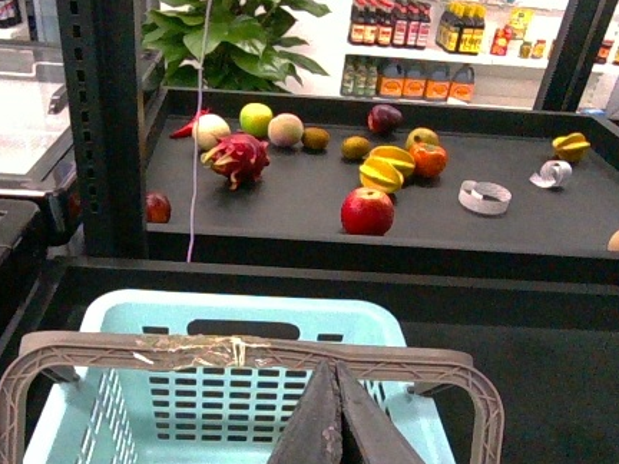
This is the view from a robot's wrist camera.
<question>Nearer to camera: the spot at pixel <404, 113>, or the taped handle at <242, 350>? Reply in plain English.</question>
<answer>It looks like the taped handle at <242, 350> is nearer.</answer>
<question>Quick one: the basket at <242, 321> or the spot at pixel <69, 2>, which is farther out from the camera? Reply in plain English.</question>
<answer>Probably the spot at pixel <69, 2>.</answer>
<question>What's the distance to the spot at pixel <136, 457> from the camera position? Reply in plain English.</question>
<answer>0.577 m or so.</answer>
